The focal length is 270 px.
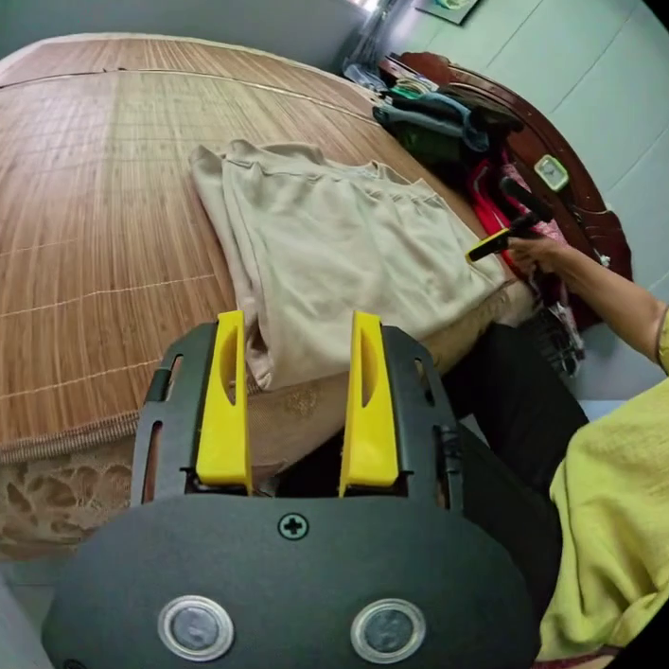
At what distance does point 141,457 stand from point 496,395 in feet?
1.920

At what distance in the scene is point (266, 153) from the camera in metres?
0.338

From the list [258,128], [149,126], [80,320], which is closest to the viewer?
[80,320]

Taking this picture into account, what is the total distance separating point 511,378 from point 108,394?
0.616 metres

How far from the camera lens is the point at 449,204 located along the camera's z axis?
78.6 cm

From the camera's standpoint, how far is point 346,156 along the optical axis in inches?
21.40

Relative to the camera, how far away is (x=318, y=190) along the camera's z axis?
0.354 meters

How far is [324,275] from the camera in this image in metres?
0.275

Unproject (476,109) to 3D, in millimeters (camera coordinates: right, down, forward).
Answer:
(608, -866, 757)

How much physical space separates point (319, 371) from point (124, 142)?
0.410 metres

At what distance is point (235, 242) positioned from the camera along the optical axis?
234mm

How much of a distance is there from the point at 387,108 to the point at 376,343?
113.1cm

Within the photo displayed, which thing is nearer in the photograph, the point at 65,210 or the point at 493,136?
the point at 65,210

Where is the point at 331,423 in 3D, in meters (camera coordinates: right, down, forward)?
(-0.001, 0.090, 0.265)

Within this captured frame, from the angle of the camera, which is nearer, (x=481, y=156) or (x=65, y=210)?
(x=65, y=210)

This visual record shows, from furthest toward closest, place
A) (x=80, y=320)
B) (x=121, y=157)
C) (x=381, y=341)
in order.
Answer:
(x=121, y=157) → (x=80, y=320) → (x=381, y=341)

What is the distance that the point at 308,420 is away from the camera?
0.245 meters

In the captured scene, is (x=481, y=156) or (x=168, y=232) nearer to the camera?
(x=168, y=232)

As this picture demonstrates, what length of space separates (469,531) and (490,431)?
1.888 ft

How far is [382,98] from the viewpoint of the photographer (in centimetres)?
115.9

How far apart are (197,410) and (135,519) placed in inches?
1.48

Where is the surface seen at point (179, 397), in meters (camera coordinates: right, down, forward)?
(-0.048, 0.021, 0.074)

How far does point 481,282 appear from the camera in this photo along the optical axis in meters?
0.509
